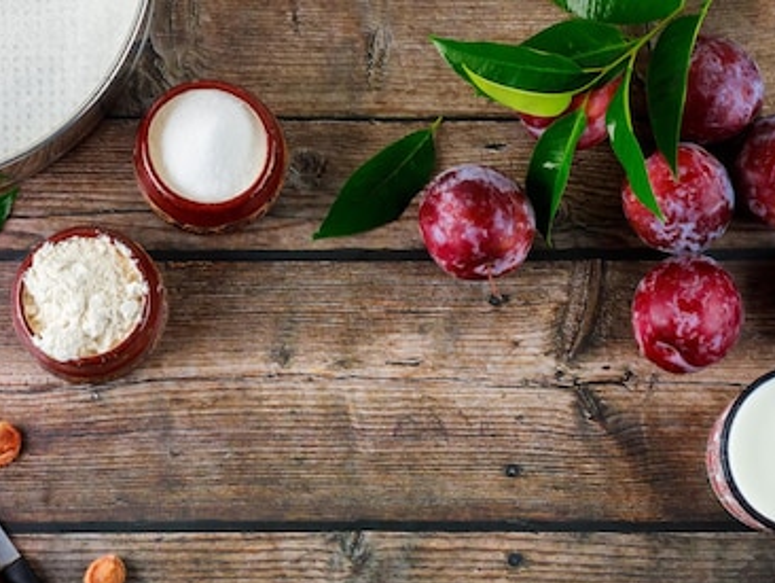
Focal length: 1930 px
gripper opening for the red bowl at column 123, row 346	3.1 inches
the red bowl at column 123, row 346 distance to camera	38.9 inches
